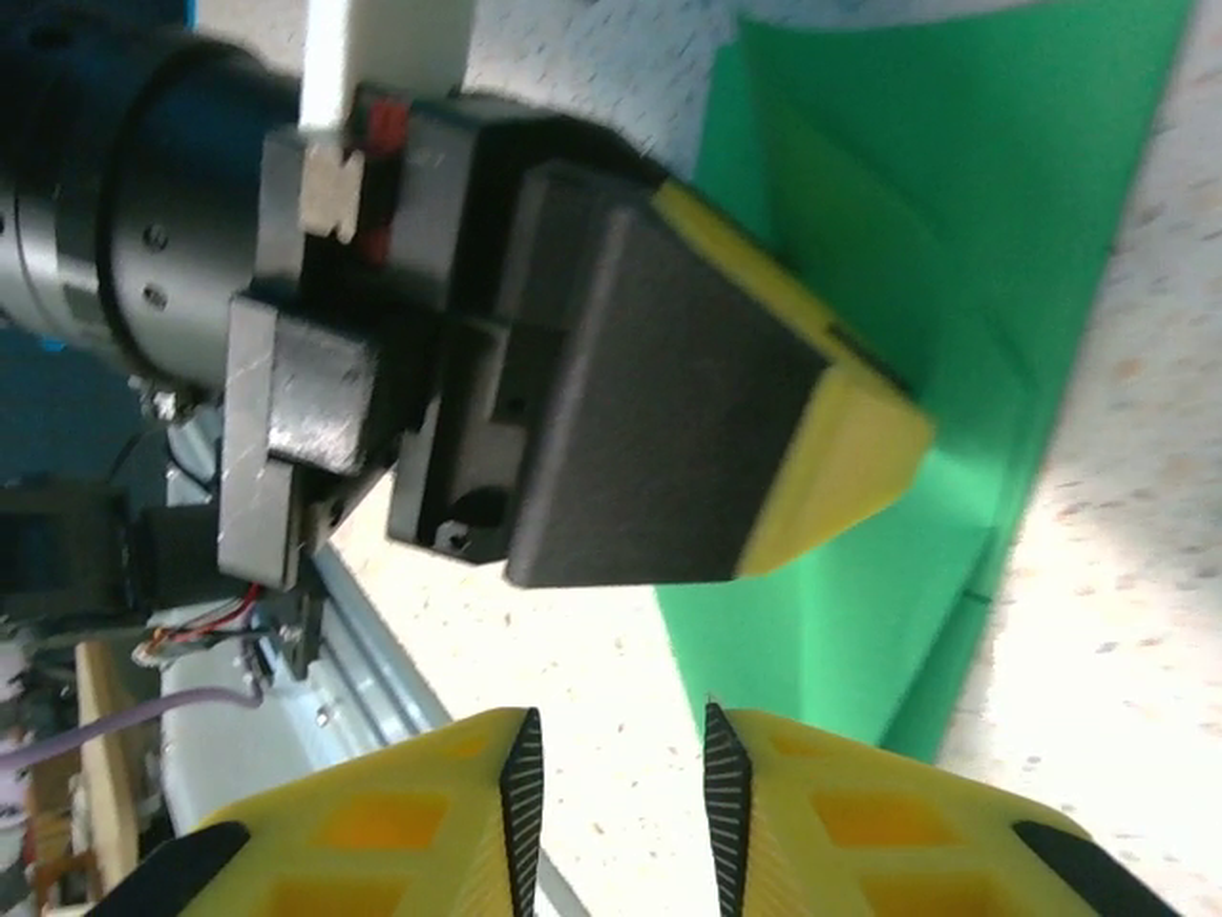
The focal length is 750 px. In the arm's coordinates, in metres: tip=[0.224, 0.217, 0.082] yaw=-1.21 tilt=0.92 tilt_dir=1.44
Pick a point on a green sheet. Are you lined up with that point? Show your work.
Green sheet: at (936, 172)
Where the gripper would land if it went straight down: (924, 625)
Offset right in the picture ≈ 0.002 m
Offset up in the picture ≈ 0.084 m
Picture right, in the arm's axes = (cos(yaw), sin(yaw)) = (cos(-1.21), sin(-1.21)) = (0.353, -0.936)
Picture up, in the arm's axes = (-sin(yaw), cos(yaw)) = (0.936, 0.353)
Move = offset right × picture right + offset up × picture up = 0.002 × (0.353, -0.936) + 0.084 × (0.936, 0.353) = (0.079, 0.028) m
Goal = tip + move = (0.224, 0.217) + (0.079, 0.028) = (0.303, 0.245) m
Length of the move = √(0.079² + 0.028²) = 0.084 m
Lined up (within 0.02 m)? 0.084 ≥ 0.02, so no
